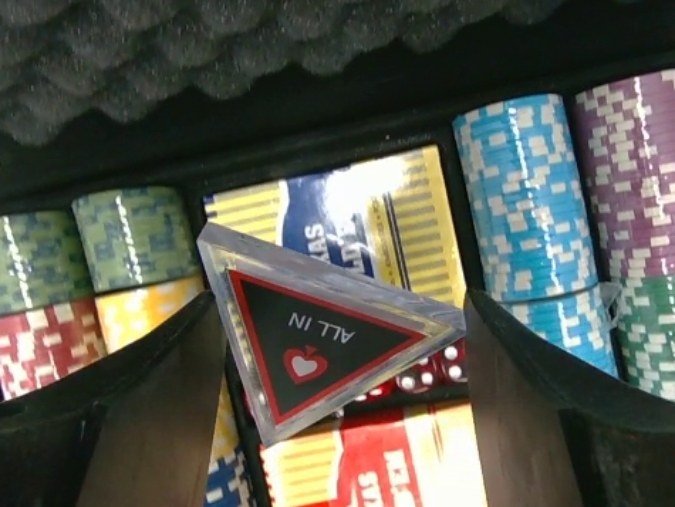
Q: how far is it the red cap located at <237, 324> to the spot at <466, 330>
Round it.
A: not visible
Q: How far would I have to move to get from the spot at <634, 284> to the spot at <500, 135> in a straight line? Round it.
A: about 3 in
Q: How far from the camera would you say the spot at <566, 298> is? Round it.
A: about 7 in
